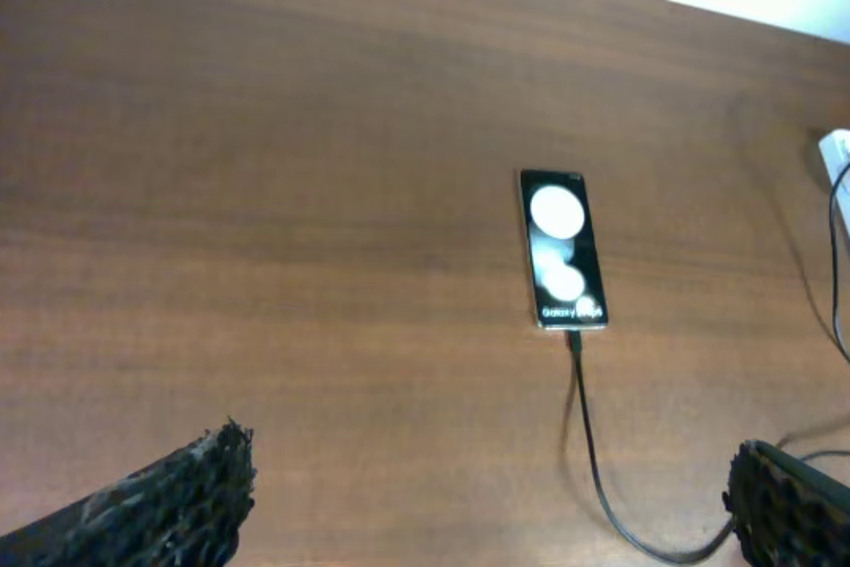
Looking at the image, is the phone at (569,292) situated on the gripper's left or right? Format: JSON
Answer:
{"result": "right"}
Along the gripper's pointing direction, would the phone at (569,292) lie beyond a 0.8 m advance? Format: JSON
Answer:
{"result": false}
